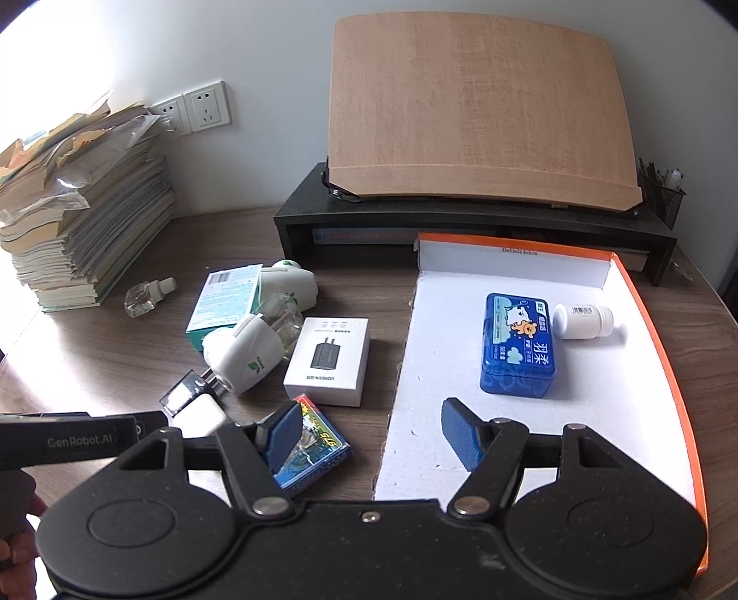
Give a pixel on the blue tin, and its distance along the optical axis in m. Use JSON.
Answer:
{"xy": [516, 350], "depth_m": 0.247}

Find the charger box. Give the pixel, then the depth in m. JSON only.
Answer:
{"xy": [330, 357], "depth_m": 0.272}

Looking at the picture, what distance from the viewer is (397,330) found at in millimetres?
325

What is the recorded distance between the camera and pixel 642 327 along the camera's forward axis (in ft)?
0.800

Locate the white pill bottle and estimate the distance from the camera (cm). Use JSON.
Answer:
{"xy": [583, 320], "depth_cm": 26.8}

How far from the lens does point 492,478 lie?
65 mm

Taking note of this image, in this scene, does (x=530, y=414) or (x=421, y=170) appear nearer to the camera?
(x=530, y=414)

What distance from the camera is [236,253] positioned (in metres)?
0.464

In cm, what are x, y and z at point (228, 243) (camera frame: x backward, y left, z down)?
(-49.1, 22.0, -12.5)

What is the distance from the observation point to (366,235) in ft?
1.403

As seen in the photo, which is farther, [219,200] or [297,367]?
[219,200]

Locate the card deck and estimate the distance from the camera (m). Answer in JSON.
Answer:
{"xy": [313, 443], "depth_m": 0.226}

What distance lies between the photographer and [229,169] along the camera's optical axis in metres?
0.543

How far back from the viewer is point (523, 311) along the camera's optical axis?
27.7cm

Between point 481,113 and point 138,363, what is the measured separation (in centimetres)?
48.3

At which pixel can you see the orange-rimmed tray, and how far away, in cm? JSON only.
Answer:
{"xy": [654, 333], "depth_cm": 22.4}

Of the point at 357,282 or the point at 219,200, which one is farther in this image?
the point at 219,200

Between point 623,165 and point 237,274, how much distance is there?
0.487 m

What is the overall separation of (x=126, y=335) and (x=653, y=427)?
22.40 inches

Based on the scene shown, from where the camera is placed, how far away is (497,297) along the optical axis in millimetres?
292

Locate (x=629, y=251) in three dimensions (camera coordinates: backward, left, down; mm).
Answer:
(-339, -326, -91)

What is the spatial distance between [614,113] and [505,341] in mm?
351
